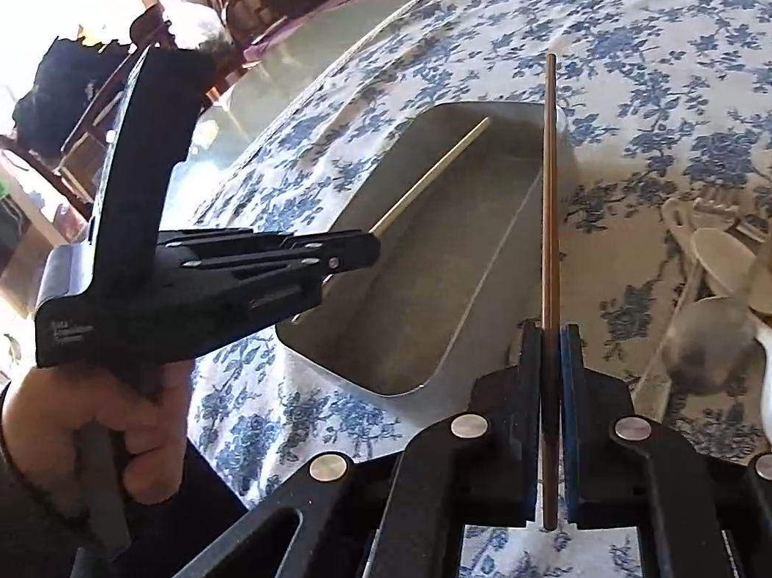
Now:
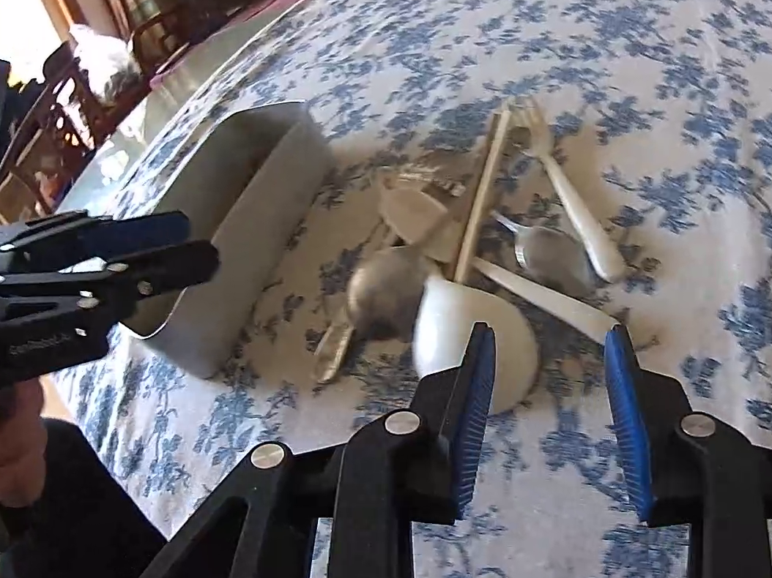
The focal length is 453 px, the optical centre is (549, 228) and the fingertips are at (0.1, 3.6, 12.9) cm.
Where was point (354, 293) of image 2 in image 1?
[675, 346]
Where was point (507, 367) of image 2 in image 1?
out of view
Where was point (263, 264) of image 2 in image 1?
[518, 294]
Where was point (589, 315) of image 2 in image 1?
out of view
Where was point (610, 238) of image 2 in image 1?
out of view
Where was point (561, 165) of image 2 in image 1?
out of view
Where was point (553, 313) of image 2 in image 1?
out of view
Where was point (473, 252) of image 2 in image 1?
out of view
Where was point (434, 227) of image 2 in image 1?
[749, 274]
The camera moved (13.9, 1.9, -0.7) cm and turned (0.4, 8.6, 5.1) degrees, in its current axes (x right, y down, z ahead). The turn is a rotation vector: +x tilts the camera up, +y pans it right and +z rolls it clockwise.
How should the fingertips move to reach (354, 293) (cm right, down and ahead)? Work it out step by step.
In image 1: (675, 346)
Lens distortion: too large to triangulate
Depth by eye ≈ 22.5 cm
Right of the camera ≈ -10.5 cm
Down from the camera ≈ 3.5 cm
Offset = (right, down, depth) − fingertips = (-10.5, 3.5, 22.5) − (0.1, 3.6, 12.9) = (-10.6, -0.1, 9.6) cm
Would closing now pinch that exact spot? no
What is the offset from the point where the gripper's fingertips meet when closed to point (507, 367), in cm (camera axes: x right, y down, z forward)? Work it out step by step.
In image 1: out of view, so can't triangulate
Depth by eye ≈ 18.5 cm
Right of the camera ≈ -1.8 cm
Down from the camera ≈ 5.9 cm
Offset = (right, down, depth) − fingertips = (-1.8, 5.9, 18.5) − (0.1, 3.6, 12.9) = (-1.9, 2.3, 5.6) cm
Would closing now pinch that exact spot? no
